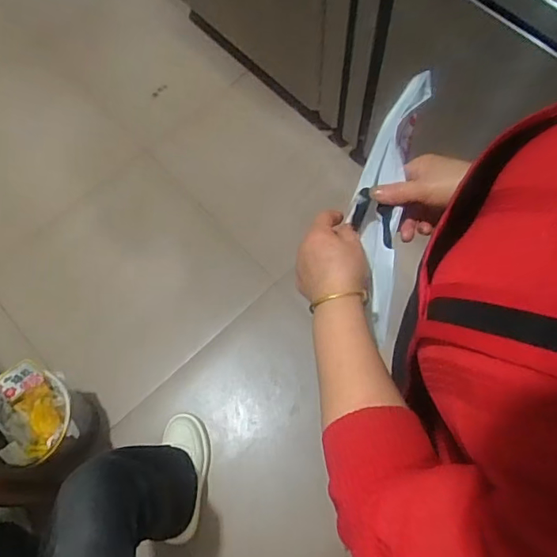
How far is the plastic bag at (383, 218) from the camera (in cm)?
52.3
